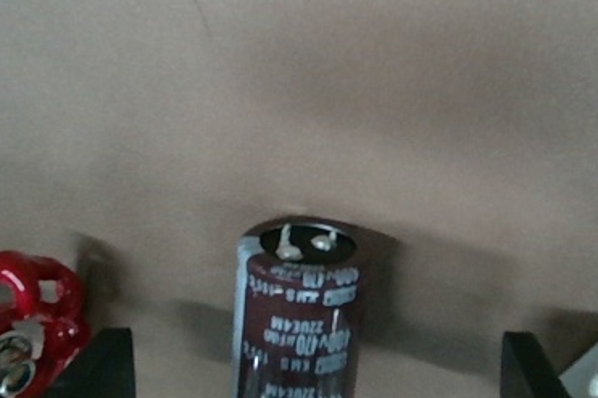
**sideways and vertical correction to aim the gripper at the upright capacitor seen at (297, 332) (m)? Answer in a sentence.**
Go 0.002 meters to the left and 0.023 meters up.

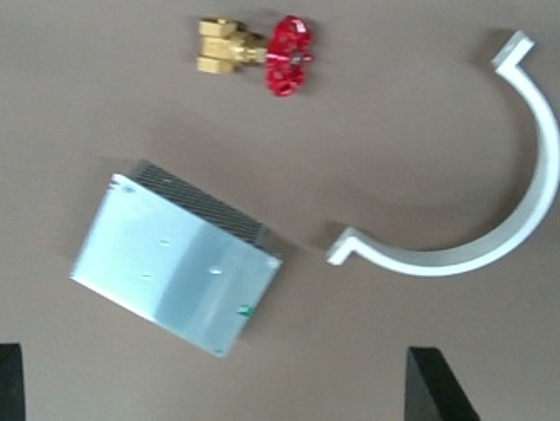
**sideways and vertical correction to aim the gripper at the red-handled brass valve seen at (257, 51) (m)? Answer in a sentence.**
Go 0.011 meters to the right and 0.094 meters up.

